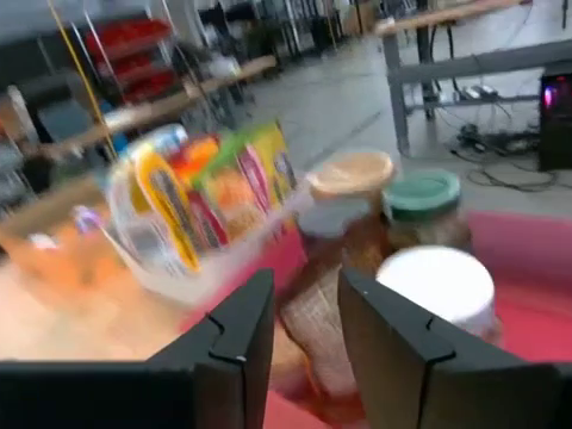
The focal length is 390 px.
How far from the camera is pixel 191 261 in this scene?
304 mm

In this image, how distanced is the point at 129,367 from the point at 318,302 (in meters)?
0.146

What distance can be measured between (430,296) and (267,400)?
0.370ft

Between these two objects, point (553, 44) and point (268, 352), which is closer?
point (268, 352)

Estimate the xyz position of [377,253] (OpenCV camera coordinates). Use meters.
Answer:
(0.052, 0.022, 0.223)

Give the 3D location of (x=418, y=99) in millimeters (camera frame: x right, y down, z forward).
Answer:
(921, -800, 2722)

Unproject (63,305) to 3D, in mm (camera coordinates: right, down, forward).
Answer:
(-259, 106, 432)

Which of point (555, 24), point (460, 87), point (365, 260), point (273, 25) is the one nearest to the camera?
point (365, 260)

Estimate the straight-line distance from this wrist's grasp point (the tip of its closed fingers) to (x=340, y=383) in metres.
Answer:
0.103

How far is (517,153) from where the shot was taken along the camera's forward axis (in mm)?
2253

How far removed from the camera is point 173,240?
29.8 centimetres

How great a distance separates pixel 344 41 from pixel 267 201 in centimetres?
743.6

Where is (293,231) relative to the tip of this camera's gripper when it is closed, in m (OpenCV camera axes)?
(0.001, -0.005, 0.205)

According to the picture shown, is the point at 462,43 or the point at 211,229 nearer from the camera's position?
the point at 211,229

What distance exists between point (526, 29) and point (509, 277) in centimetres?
278.5

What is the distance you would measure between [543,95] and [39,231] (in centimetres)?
218.9

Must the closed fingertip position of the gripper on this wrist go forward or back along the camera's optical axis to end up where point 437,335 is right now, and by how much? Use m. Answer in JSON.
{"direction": "back", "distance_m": 0.043}

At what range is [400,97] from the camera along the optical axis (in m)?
2.628

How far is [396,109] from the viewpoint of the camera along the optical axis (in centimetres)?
269.4

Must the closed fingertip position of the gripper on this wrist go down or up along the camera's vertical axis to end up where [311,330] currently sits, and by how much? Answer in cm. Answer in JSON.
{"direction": "down", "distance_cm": 3.4}

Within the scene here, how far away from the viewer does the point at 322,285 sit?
6.97 inches

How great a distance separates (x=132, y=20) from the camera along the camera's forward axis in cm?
502.4

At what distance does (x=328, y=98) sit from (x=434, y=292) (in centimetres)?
471.5

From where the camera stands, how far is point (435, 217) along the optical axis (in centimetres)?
22.4

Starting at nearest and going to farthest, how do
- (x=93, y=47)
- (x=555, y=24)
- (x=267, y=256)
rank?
(x=267, y=256)
(x=555, y=24)
(x=93, y=47)

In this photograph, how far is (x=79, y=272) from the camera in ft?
1.449

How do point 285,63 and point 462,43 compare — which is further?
point 285,63
